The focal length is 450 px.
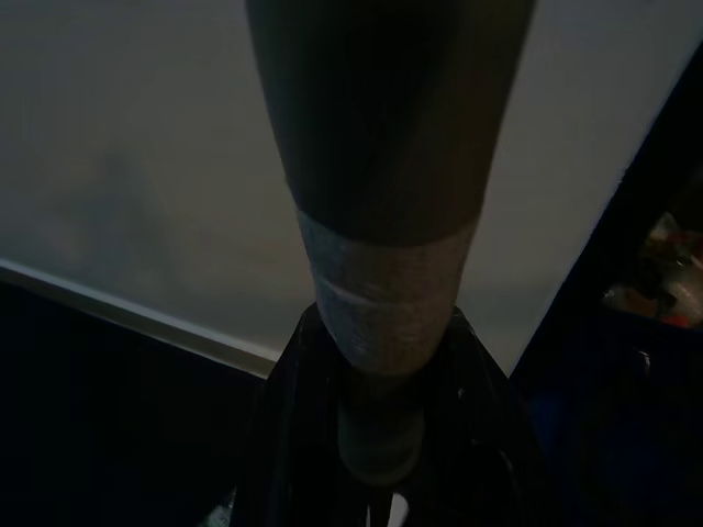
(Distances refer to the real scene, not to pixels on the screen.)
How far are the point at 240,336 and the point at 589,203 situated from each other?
1.605ft

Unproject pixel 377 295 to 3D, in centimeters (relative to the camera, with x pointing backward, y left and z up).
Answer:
(-6.0, -0.3, -0.5)

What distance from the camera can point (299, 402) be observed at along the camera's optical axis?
6.5 centimetres

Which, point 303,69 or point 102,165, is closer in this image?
point 303,69

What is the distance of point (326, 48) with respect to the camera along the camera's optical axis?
0.05 metres

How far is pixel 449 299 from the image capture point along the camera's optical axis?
66 mm

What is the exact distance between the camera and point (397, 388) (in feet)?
0.25

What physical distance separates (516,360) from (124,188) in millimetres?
426

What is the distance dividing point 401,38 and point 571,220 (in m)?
0.27

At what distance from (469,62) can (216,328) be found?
0.63 m

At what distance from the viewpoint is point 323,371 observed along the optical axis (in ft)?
0.23

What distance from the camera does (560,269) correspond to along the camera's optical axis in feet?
1.06

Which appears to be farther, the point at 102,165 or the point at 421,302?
the point at 102,165

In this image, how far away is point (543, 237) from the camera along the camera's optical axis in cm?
30.5

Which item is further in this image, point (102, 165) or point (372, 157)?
point (102, 165)

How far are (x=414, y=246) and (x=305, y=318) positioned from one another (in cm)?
3.0

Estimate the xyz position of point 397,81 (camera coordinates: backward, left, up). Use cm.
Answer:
(-5.2, -0.5, 2.1)

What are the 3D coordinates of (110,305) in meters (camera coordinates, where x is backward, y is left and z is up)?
(-0.715, 0.389, -0.074)

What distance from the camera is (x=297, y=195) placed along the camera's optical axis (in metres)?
0.06

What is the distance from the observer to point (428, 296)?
0.06m
